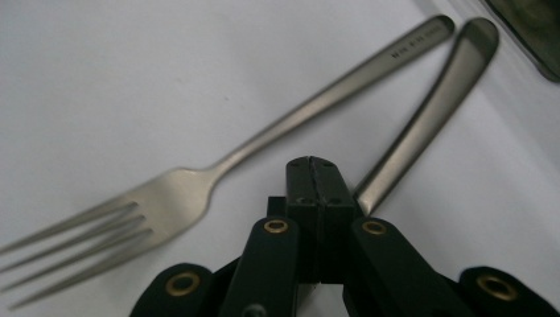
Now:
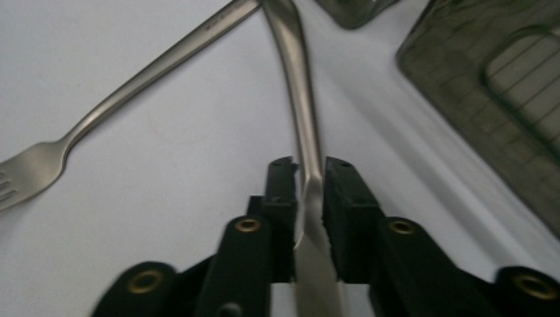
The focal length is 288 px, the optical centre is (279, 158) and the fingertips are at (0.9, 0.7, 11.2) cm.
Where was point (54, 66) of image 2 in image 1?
[198, 71]
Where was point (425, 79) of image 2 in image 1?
out of view
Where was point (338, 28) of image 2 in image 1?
[542, 76]
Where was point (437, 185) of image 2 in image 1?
out of view
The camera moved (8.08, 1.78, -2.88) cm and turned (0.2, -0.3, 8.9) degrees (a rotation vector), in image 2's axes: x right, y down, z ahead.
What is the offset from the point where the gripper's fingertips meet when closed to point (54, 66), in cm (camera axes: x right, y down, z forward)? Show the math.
Same point in image 1: (198, 71)
Lens distortion: small
Corrected for the turn = (198, 71) rotated by (-0.2, 0.3, -8.9) degrees = (187, 86)
Parallax in x = 187 - 54 = 133 px
Pixels from centre = 187 - 279 = -92 px
Depth = (focal length * move right - pixels from centre * move ahead) / parallax = (288 * 8.08 - (-92) * (-2.88)) / 133 = (2327.04 - 264.96) / 133 = 2062.08 / 133 = 15.5 cm
Right of the camera = (x - centre x) * depth / focal length = (54 - 279) * 15.5 / 288 = -12.1 cm
Down from the camera = (y - centre y) * depth / focal length = (66 - 158) * 15.5 / 288 = -5.0 cm
From the fingertips = (right, down, depth) - fingertips = (-12.1, -5.0, 15.5) - (0.9, 0.7, 11.2) = (-13.0, -5.7, 4.3) cm
Would closing now pinch that exact spot? no
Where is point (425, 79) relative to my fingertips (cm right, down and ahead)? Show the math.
Same point in image 1: out of view, so can't triangulate
Estimated depth ~ 13.6 cm
Right of the camera = (x - centre x) * depth / focal length = (425 - 279) * 13.6 / 288 = 6.9 cm
Down from the camera = (y - centre y) * depth / focal length = (79 - 158) * 13.6 / 288 = -3.7 cm
From the fingertips = (right, down, depth) - fingertips = (6.9, -3.7, 13.6) - (0.9, 0.7, 11.2) = (6.0, -4.4, 2.4) cm
Would closing now pinch that exact spot? no
